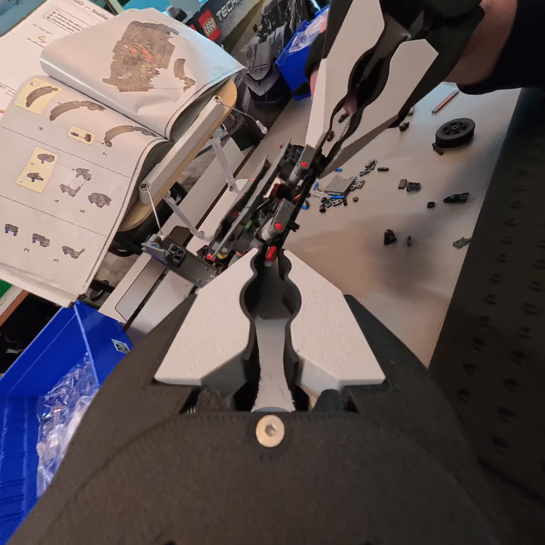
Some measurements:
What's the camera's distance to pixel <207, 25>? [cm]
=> 45.7
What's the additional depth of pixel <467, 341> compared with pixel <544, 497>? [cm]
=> 5.4
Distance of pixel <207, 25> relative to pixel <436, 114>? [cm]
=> 46.8
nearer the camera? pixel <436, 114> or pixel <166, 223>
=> pixel <436, 114>
